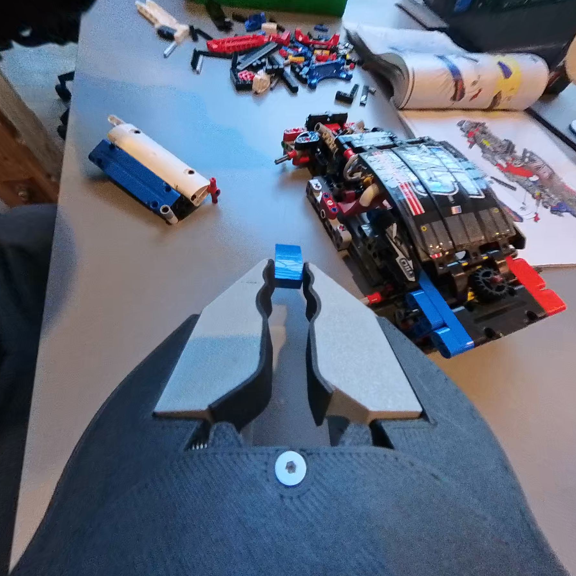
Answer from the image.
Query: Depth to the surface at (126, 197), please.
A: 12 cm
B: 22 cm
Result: B: 22 cm
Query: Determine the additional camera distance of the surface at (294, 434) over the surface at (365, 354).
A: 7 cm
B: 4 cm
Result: A: 7 cm
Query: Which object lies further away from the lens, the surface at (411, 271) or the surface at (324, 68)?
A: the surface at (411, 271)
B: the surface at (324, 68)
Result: B: the surface at (324, 68)
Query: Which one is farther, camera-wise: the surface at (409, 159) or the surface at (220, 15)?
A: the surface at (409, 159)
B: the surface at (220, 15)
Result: B: the surface at (220, 15)
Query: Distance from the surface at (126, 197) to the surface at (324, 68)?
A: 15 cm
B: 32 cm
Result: B: 32 cm
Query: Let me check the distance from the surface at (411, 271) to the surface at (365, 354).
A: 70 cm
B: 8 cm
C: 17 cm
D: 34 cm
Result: B: 8 cm
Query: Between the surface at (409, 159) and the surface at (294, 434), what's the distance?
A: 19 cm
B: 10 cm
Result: A: 19 cm
